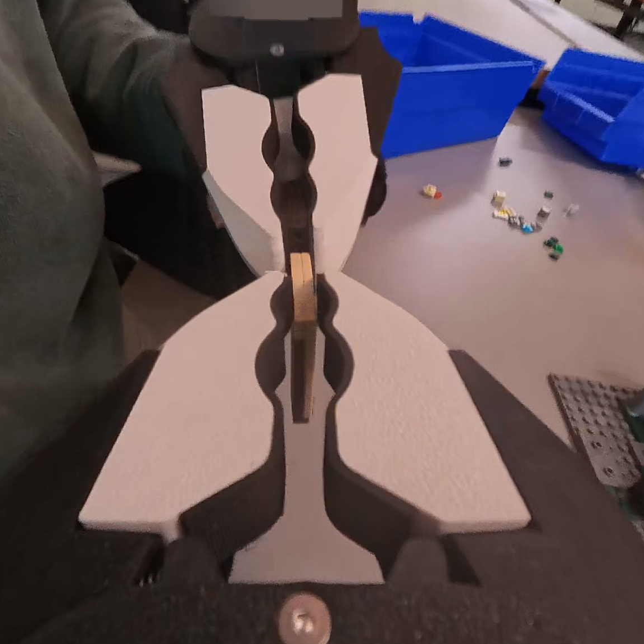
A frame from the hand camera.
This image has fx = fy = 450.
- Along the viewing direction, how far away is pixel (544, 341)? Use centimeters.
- ~34.3 centimeters
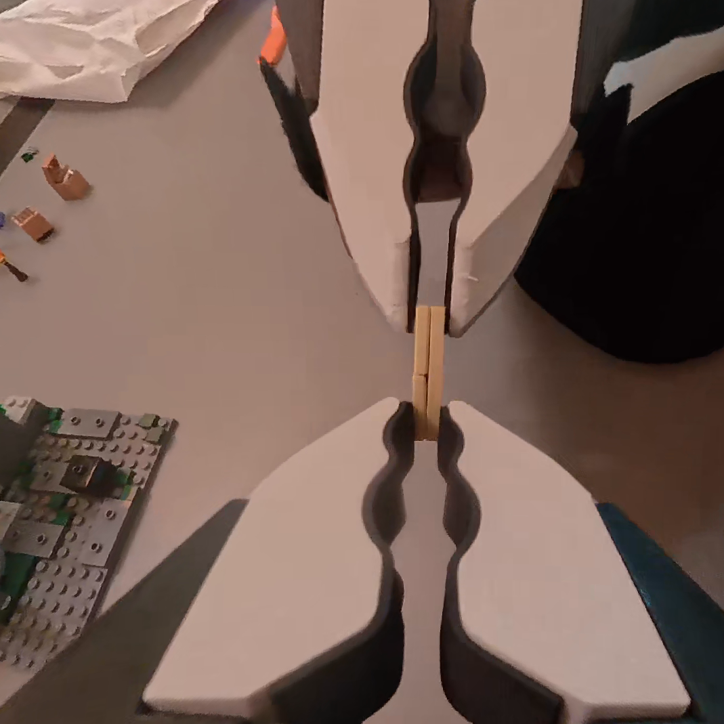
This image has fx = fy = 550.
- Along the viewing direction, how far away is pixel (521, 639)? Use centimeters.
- ~6.4 centimeters
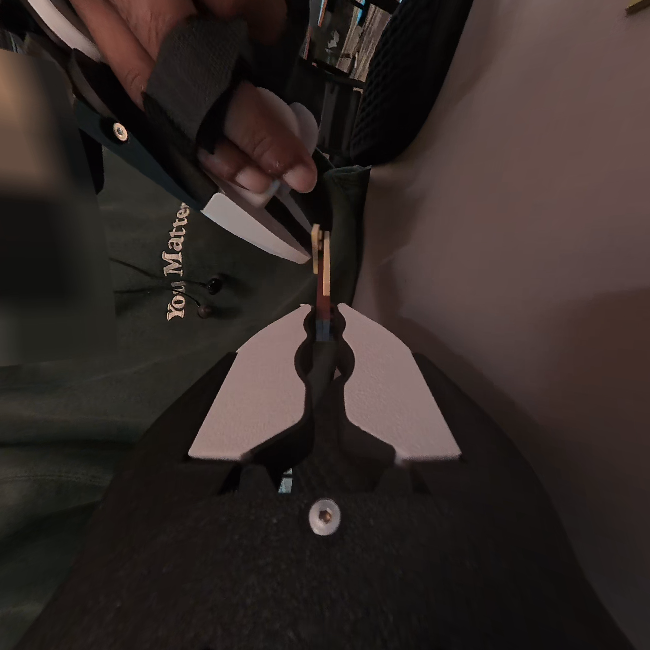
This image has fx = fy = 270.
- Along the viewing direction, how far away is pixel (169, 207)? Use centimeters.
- ~25.2 centimeters
